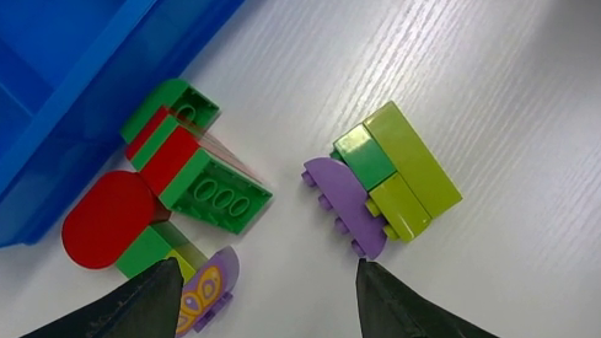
**Question:** Which direction, right or left as seen in the image, should the lime brick at (208, 192) be nudged to get it closer to the yellow-green brick at (395, 202)?
**Answer:** right

**Question:** Imagine looking back at the camera from the far side of the scene. Would the lime brick at (208, 192) be on your right or left compared to the yellow-green brick at (395, 202)?
**Answer:** right

